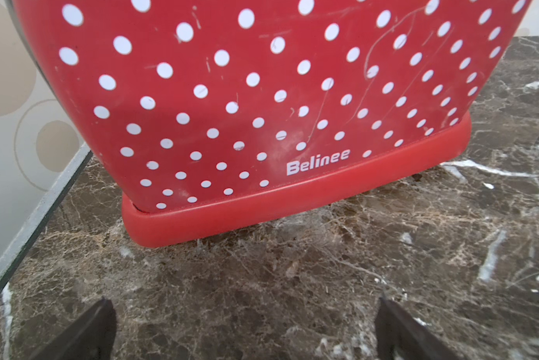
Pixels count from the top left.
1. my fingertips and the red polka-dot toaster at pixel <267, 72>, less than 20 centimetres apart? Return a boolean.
true
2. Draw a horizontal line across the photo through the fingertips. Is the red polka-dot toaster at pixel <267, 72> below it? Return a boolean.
false
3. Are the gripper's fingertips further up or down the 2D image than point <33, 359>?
up
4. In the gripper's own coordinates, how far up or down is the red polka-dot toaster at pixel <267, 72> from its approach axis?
up 7.0 centimetres
